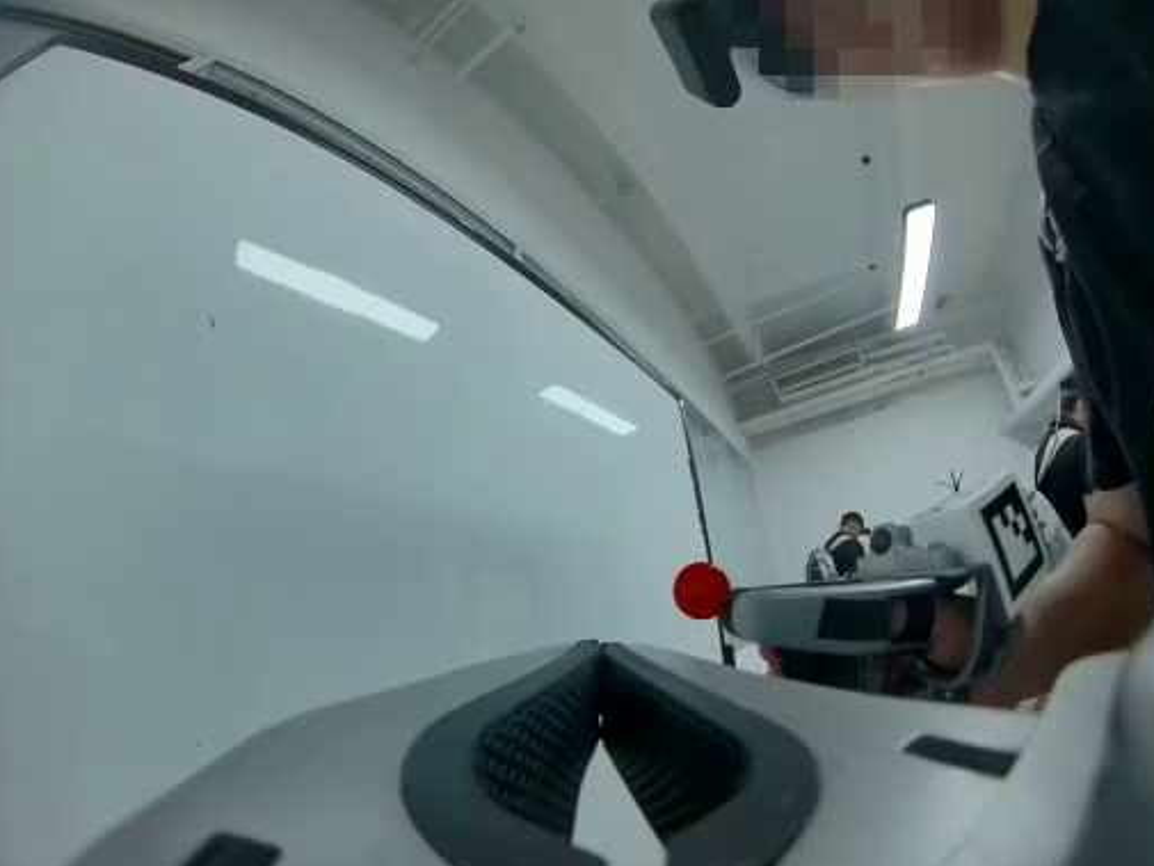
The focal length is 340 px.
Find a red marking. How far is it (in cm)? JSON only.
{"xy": [702, 588], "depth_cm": 16.9}
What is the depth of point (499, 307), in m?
0.396
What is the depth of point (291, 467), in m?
0.185
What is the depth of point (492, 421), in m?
0.344
